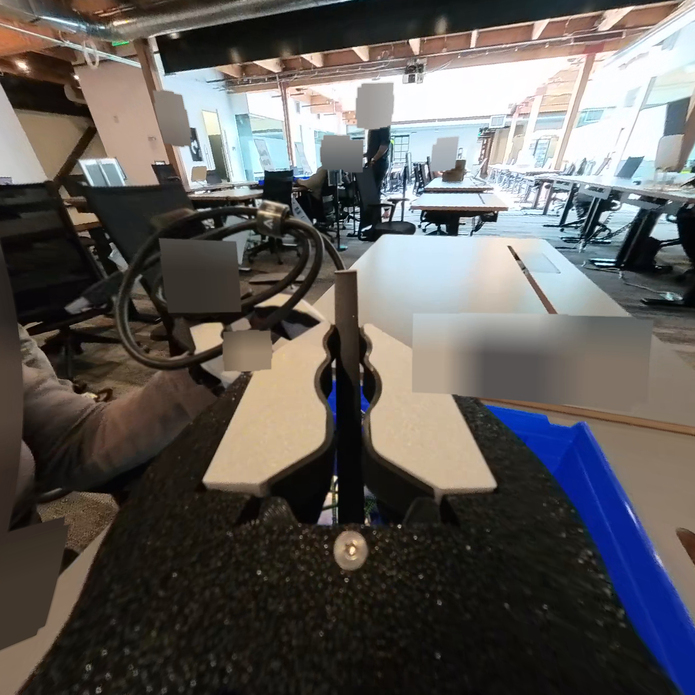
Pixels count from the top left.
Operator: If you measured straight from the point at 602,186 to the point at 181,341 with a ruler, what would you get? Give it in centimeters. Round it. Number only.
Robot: 429
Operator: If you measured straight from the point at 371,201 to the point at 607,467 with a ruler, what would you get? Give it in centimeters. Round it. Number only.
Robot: 304
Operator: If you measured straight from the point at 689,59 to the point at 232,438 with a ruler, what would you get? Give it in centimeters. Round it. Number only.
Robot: 701
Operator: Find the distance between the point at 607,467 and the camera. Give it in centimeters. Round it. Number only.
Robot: 25
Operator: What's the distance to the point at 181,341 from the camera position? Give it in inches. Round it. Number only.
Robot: 10
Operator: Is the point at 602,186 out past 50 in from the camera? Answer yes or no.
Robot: Yes
